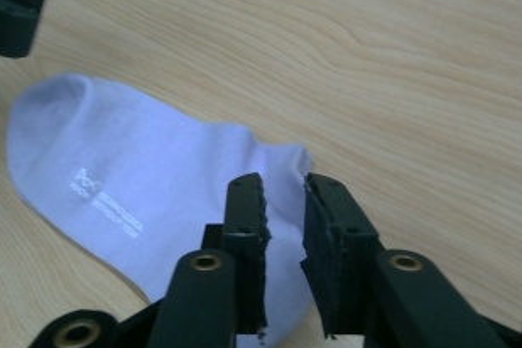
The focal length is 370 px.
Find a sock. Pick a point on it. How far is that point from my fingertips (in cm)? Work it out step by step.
Where the fingertips would meet: at (280, 201), depth: about 11.2 cm
Sock: at (124, 168), depth: about 18.3 cm
Ahead = object depth - fingertip depth = 18.3 - 11.2 = 7.1 cm
Right of the fingertips: about -7.2 cm
Down from the fingertips: about -1.3 cm
Total distance = sqrt(ahead^2 + right^2 + down^2) = sqrt(7.1^2 + (-7.2)^2 + (-1.3)^2) = 10.2 cm
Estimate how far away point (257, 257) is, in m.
0.08
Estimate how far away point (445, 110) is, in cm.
18.5
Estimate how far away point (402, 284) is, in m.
0.06
